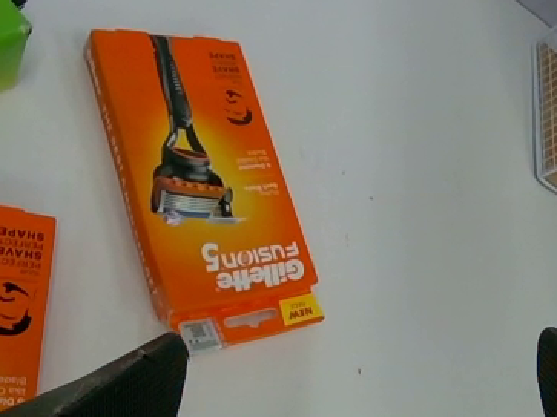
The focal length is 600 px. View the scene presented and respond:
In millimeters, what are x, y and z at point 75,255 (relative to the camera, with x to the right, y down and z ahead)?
(-109, 26, 342)

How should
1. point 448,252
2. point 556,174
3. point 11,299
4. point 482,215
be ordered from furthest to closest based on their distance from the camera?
1. point 556,174
2. point 482,215
3. point 448,252
4. point 11,299

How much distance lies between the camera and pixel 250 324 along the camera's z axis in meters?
0.352

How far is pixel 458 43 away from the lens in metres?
0.607

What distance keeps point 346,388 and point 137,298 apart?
0.146 m

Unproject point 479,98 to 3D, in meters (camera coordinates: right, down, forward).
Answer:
(0.200, -0.109, 0.589)

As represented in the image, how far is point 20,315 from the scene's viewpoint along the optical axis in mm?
294

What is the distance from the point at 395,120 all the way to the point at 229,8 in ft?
0.521

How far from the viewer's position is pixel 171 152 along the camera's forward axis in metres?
0.370

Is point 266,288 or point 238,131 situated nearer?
point 266,288

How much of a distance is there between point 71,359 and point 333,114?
0.268m

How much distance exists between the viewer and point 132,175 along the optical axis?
352mm

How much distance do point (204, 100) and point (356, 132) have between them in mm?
140

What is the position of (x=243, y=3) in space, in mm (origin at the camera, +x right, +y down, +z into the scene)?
(-25, -154, 479)

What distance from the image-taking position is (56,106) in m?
0.373

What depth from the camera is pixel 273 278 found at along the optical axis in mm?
367

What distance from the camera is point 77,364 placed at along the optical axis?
31.9 centimetres

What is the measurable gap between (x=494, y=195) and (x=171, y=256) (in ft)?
1.085

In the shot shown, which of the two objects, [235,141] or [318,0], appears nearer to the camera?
[235,141]

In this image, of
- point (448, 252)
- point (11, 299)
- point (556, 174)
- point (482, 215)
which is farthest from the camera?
point (556, 174)

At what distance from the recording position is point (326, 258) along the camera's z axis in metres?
0.422

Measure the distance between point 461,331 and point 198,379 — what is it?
21.9 centimetres

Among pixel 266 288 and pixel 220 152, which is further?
pixel 220 152
